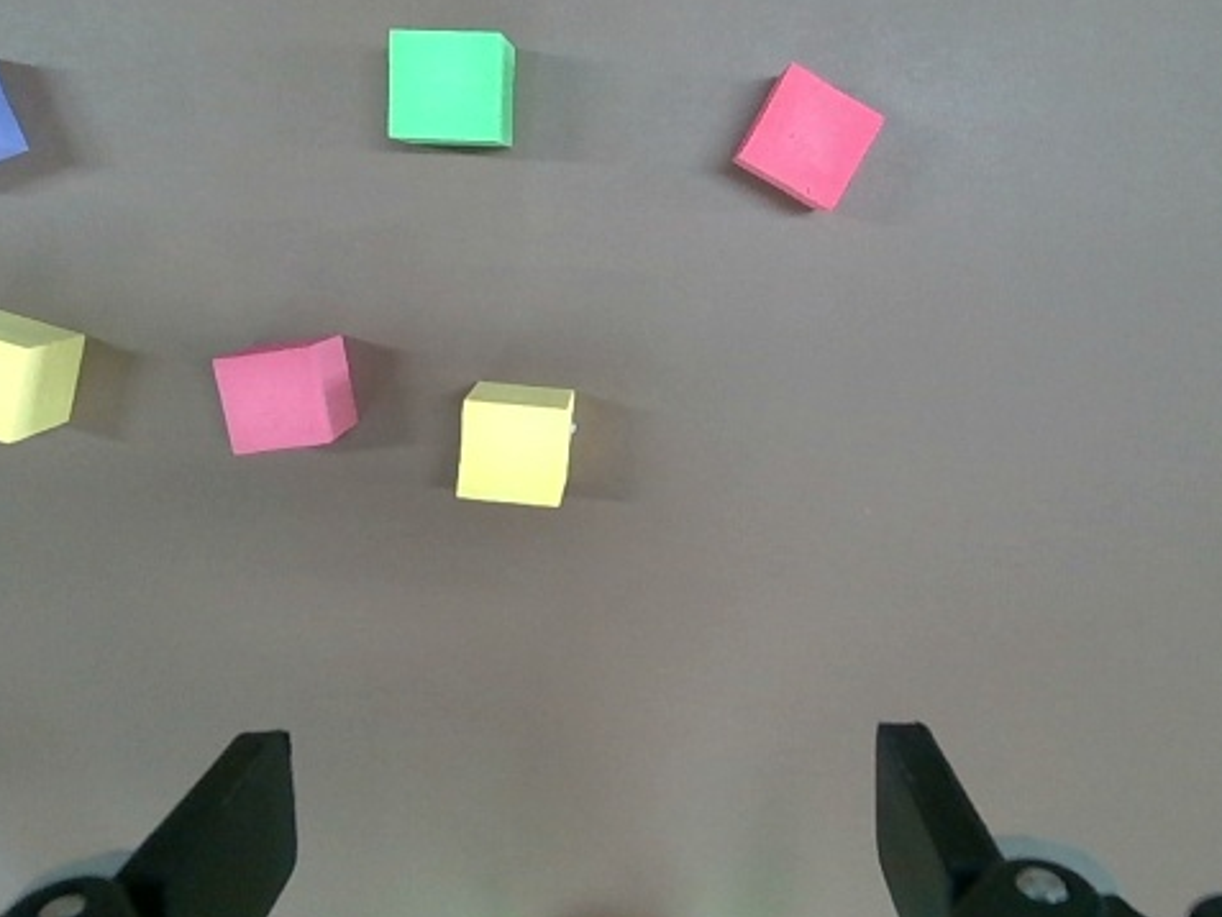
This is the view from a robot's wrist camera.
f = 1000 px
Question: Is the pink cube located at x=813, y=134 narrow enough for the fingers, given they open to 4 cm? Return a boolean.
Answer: false

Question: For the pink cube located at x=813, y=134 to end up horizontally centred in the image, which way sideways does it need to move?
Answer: left

